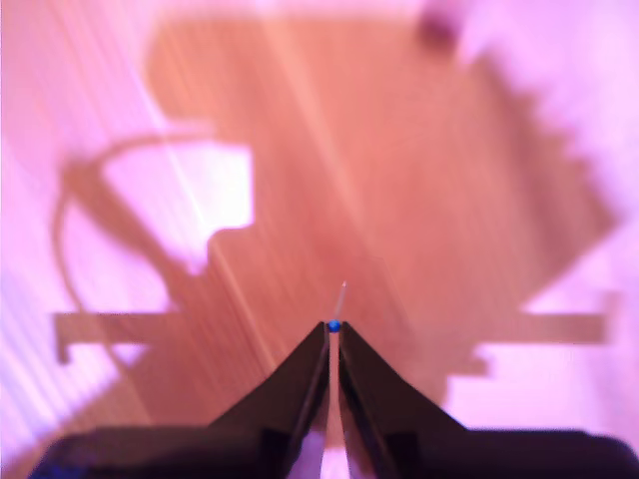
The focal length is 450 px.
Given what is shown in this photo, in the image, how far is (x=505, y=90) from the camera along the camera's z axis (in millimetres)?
139

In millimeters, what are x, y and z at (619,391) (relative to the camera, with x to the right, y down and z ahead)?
(101, 51, 155)

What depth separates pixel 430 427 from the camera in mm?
77

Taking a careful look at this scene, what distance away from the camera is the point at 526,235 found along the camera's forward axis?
0.481 feet

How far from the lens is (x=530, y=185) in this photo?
0.144 metres

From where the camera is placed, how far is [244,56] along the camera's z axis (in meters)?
0.138

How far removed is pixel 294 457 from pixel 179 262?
0.090 metres

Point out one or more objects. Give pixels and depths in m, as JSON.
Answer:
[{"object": "blue-headed pin", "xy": [333, 325], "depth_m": 0.127}]

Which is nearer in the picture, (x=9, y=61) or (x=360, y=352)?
(x=360, y=352)

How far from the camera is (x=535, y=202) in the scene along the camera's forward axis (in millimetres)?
145

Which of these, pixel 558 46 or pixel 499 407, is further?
pixel 499 407

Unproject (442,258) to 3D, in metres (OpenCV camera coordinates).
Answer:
(0.038, 0.006, 0.148)

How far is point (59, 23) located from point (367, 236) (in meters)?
0.115

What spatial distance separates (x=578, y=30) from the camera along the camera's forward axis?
135 mm

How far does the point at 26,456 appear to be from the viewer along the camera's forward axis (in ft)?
0.526

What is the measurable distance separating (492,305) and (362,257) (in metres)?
0.046

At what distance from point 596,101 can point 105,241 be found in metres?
0.161

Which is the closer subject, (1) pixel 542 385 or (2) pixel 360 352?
(2) pixel 360 352
